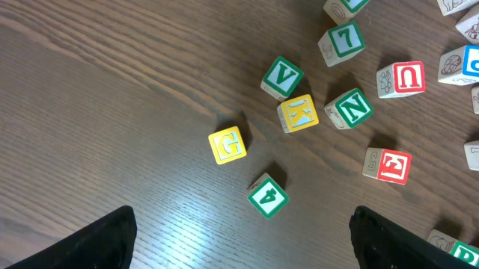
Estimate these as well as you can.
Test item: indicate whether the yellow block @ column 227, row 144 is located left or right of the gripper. Left
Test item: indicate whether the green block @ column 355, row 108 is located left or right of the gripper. Right
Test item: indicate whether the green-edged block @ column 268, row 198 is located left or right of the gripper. Right
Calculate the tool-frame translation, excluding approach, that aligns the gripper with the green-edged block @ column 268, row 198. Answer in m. 0.026 m to the right / 0.084 m down
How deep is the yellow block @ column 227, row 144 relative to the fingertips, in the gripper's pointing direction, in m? Roughly 0.134 m
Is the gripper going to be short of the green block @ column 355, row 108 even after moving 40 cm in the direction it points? No
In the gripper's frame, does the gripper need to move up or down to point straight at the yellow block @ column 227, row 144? Down
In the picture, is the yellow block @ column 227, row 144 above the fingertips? Yes
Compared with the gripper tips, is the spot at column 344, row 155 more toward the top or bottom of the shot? Top
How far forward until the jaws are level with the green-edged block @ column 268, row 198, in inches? Roughly 4.4 in
